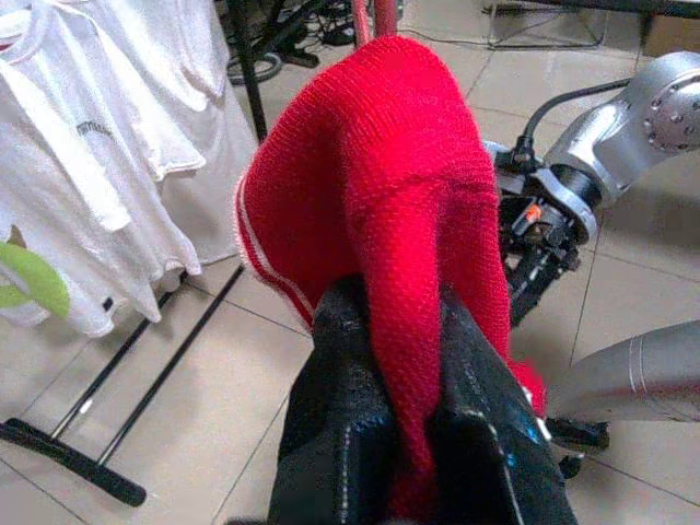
Estimate how far from the lens point (165, 354) is. Report lengths in centimetres. A rough figure will do. Format: JSON
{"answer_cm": 108}
Ranking point (316, 255) and point (456, 213) by distance from the camera, which comes out farther? Format: JSON
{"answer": "point (316, 255)"}
Distance of point (290, 251) from the lens? Report lengths in centimetres. A rough figure will do. Format: JSON
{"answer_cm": 10}
What distance separates point (649, 137) from the camera? Report lengths in centimetres. A rough figure will do. Format: JSON
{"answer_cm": 31}
